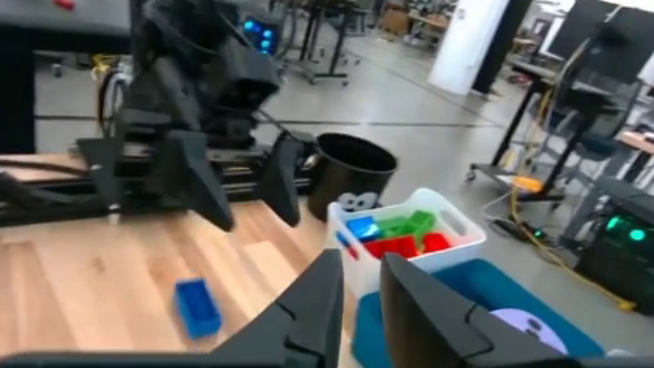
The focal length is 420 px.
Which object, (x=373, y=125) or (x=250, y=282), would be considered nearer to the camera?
(x=250, y=282)

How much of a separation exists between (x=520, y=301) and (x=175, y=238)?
466mm

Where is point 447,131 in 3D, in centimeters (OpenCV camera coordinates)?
(136.5, -58.8, 483.2)

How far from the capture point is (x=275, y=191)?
36.9 centimetres

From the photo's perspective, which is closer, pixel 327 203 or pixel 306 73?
pixel 327 203

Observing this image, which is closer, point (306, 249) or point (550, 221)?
point (306, 249)

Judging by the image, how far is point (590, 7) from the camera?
2.980 metres

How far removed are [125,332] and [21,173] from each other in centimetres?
32.7

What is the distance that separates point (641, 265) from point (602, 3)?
1769mm

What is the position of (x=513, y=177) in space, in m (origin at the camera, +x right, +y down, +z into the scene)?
(1.524, -0.052, 3.465)

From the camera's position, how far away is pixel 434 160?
3892mm

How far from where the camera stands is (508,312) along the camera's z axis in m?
0.474

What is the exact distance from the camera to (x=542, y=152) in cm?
383.9

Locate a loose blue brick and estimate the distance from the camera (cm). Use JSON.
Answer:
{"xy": [197, 304], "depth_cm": 45.7}

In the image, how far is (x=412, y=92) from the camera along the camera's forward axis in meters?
5.964

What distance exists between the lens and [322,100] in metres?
4.549

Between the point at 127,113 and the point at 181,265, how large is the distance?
275mm

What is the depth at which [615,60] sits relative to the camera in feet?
9.247
